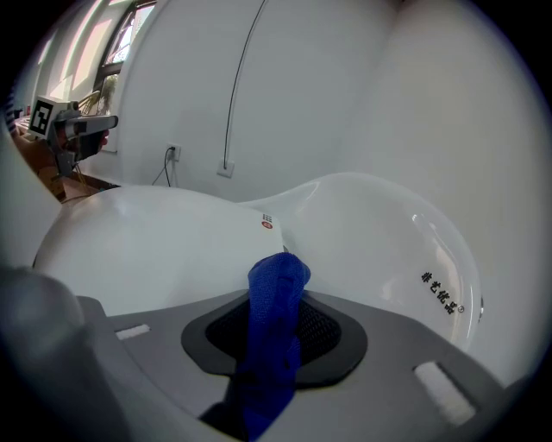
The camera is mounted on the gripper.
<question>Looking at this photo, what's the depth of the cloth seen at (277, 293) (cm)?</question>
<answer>Depth: 7.8 cm.</answer>
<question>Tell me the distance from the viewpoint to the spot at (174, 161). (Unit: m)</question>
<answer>About 0.646 m from the camera.</answer>
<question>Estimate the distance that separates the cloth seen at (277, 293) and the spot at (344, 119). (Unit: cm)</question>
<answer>Approximately 95.6 cm.</answer>
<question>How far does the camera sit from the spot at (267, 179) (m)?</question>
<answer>Roughly 0.784 m.</answer>
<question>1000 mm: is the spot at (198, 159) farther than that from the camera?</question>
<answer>No.</answer>
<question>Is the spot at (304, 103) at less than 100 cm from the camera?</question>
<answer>Yes.</answer>
